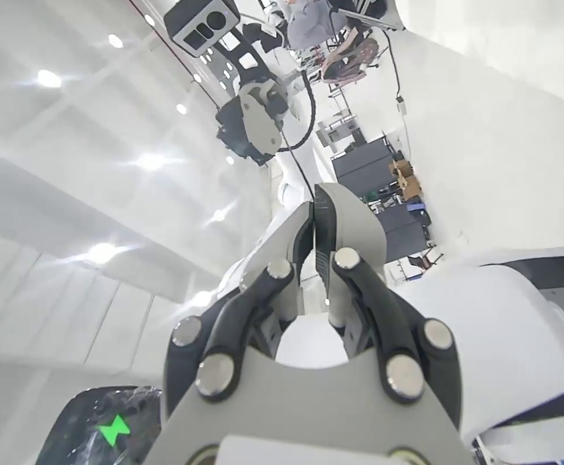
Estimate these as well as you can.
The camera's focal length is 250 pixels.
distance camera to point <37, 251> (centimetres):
417.0
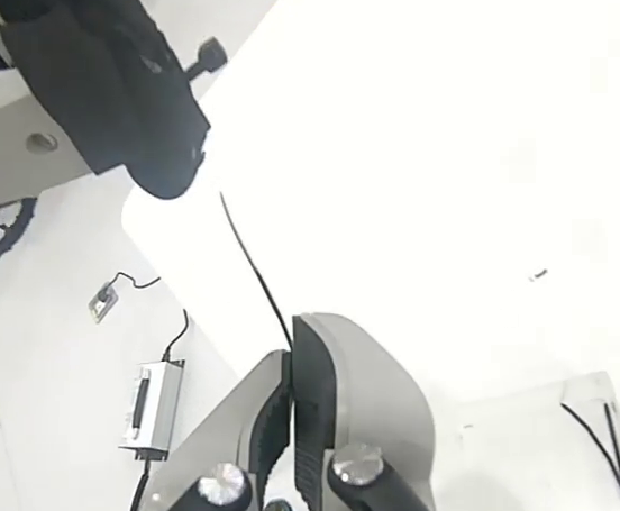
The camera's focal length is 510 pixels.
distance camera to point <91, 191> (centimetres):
215.4
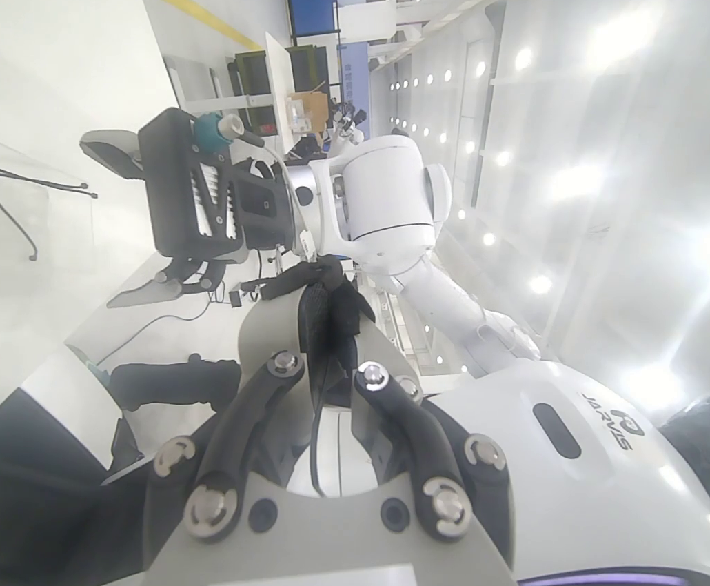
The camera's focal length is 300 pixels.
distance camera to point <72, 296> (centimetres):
30.5
